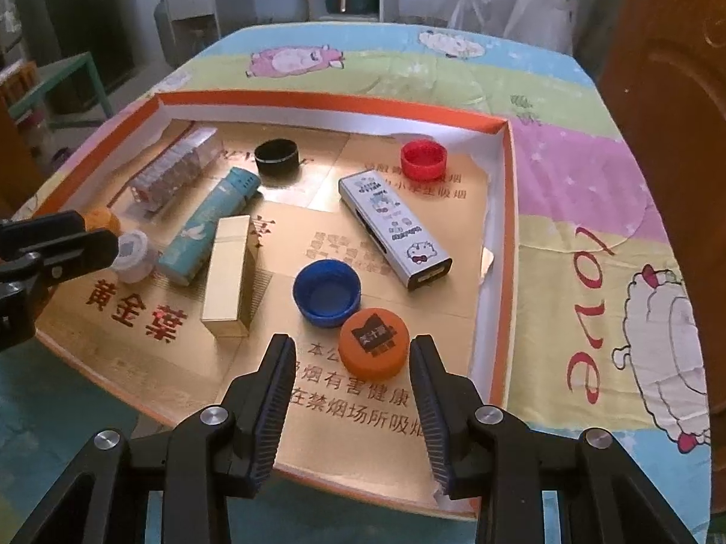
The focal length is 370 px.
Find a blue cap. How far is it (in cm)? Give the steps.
Location: (326, 291)
Endpoints: (302, 314), (352, 269)
Apparent span = √((352 - 302)² + (314 - 269)²) = 67 px
Actual span ≈ 3.1 cm
Distance from the camera = focal length · actual span / apparent span = 370 · 3.1 / 67 = 17.1 cm
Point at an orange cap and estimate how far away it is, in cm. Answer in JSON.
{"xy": [373, 337], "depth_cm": 15.0}
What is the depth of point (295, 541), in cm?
10.6
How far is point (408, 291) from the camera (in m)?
0.179
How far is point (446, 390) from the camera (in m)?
0.089
